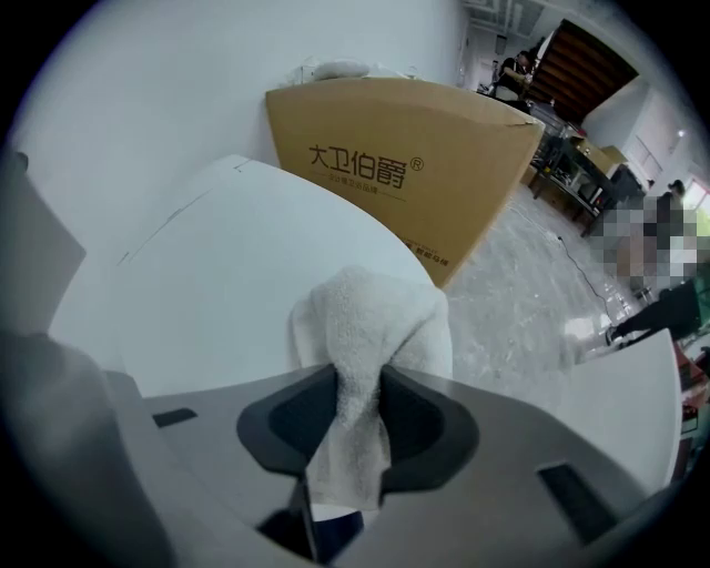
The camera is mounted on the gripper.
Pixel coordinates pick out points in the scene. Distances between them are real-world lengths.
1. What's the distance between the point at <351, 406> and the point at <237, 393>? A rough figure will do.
Approximately 7 cm.
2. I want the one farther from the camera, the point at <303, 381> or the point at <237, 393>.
The point at <303, 381>.
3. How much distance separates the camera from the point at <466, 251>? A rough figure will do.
Approximately 46 cm.
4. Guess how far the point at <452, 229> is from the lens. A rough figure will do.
Approximately 43 cm.
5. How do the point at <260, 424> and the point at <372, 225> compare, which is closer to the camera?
The point at <260, 424>.
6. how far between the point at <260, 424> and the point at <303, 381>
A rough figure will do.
Approximately 4 cm.
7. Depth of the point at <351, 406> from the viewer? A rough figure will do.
Approximately 9 cm.
